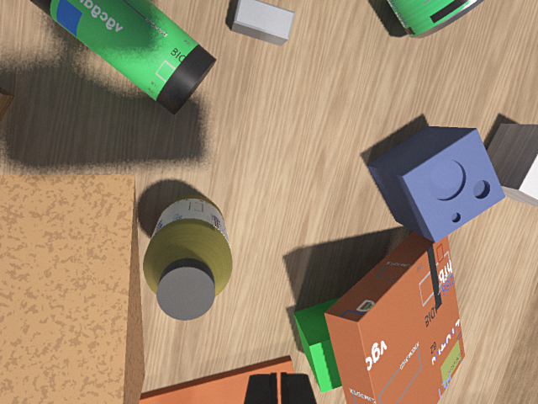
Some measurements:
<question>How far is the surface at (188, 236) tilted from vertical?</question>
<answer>About 29°.</answer>
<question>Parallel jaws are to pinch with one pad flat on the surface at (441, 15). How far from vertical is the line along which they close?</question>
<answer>About 51°.</answer>
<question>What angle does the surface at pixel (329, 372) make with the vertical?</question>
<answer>About 90°.</answer>
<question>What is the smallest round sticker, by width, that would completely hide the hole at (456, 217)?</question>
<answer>About 8 mm.</answer>
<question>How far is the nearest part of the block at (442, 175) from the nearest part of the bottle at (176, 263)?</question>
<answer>About 132 mm.</answer>
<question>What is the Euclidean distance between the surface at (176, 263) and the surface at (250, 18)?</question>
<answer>About 176 mm.</answer>
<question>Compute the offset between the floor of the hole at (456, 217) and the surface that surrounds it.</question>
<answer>About 4 mm.</answer>
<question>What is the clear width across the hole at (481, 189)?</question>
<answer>About 14 mm.</answer>
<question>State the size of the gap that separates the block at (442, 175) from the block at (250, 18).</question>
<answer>About 123 mm.</answer>
